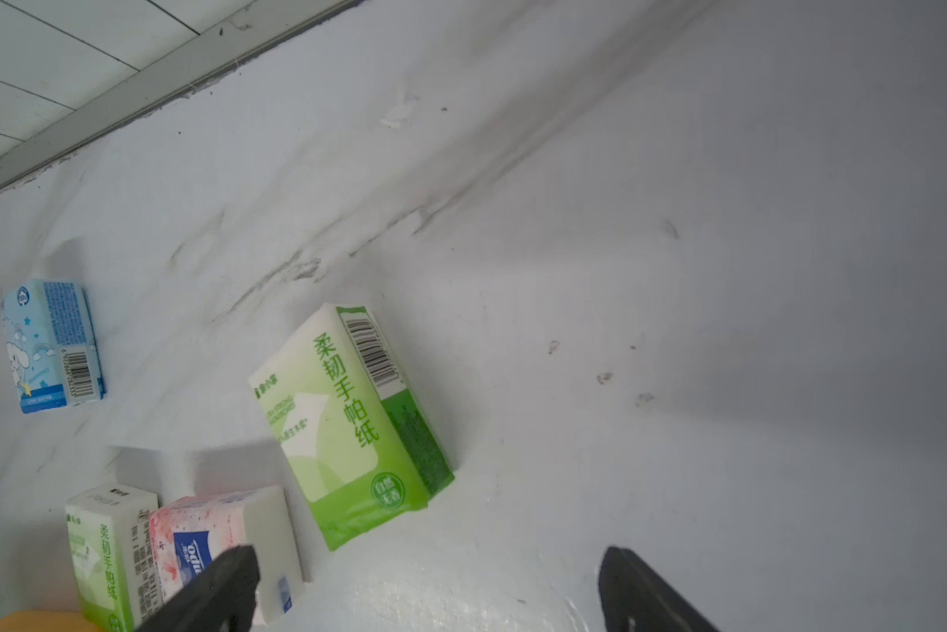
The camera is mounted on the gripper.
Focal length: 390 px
**Question:** How much more must the gripper move forward for its fingers to be level with the light blue packet at [50, 346]?
A: 315 mm B: 144 mm
**Answer:** B

**Question:** In this wrist-cam shot, is the light blue packet at [50, 346] on the left or the right side of the fingers?
A: right B: left
**Answer:** B

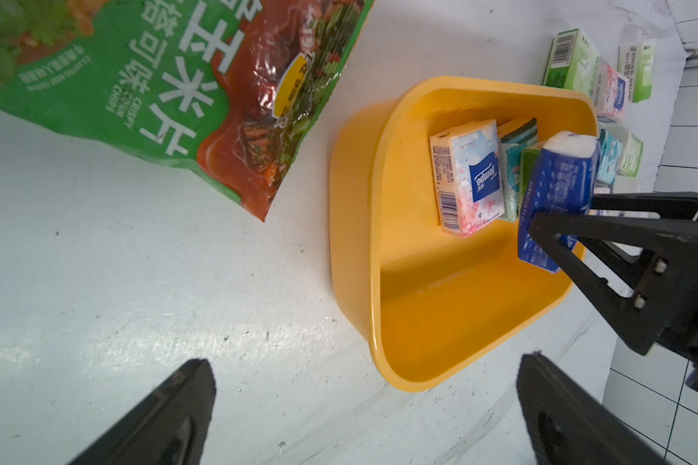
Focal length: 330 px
**Question:** How much more must the gripper move forward for its fingers to be level with the yellow storage box at [428, 301]?
A: 403 mm B: 229 mm C: 131 mm D: 707 mm
**Answer:** C

**Question:** In this wrist-cam shot, is the dark blue pocket tissue packet at [559, 180] on the left or the right side of the fingers?
A: right B: left
**Answer:** A

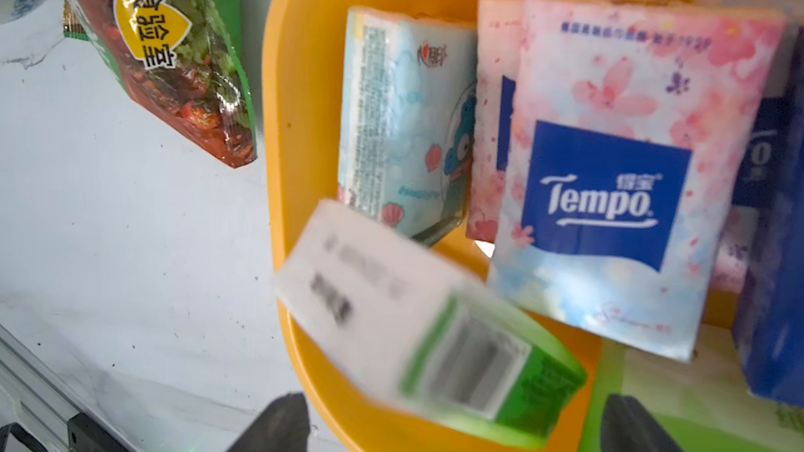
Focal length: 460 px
**Question:** How much more must the gripper move forward for its fingers to be level with the storage box at [287, 109]?
A: 401 mm B: 216 mm C: 116 mm D: 62 mm
**Answer:** D

**Question:** In this wrist-cam shot, is the storage box at [287, 109] on the left or the right side of the fingers?
A: right B: left
**Answer:** B

